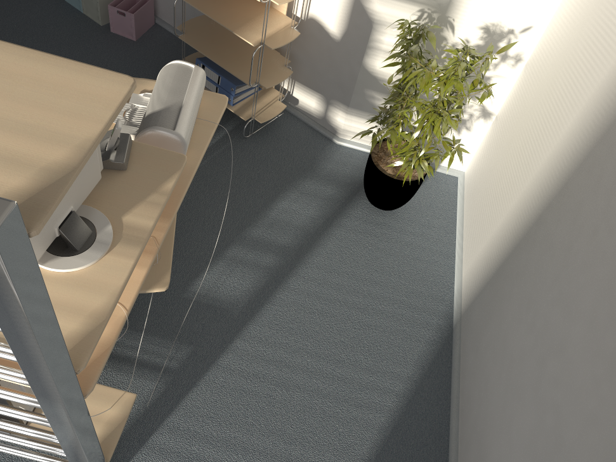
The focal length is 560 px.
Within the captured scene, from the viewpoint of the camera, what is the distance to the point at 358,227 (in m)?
3.07

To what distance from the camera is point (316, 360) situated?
254cm

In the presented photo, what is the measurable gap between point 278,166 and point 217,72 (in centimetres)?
65

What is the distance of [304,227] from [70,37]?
2046mm

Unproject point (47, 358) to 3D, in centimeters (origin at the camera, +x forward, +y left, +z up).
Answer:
(120, 55, -27)

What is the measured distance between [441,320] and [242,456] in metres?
1.17

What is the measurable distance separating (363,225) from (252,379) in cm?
108

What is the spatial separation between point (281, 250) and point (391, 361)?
2.55 feet

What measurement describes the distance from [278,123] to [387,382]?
173 cm

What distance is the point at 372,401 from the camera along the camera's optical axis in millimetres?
2468

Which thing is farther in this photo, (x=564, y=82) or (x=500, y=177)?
(x=500, y=177)

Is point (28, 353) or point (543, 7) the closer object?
point (28, 353)

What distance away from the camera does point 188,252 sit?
2777 millimetres

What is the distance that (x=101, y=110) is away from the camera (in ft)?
3.89

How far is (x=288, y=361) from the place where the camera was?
251cm

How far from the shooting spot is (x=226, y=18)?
2.96m

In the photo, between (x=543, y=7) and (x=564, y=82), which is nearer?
(x=564, y=82)

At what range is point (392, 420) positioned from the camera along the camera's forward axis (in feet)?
7.97

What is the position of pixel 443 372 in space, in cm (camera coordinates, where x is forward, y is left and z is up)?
(262, -63, -66)

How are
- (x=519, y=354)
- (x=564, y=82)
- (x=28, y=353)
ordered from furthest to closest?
1. (x=564, y=82)
2. (x=519, y=354)
3. (x=28, y=353)

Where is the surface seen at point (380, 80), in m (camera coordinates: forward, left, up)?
(3.09, -0.40, 0.83)

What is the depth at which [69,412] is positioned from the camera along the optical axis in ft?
4.74

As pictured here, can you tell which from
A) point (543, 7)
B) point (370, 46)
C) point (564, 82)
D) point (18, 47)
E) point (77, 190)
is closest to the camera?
point (18, 47)
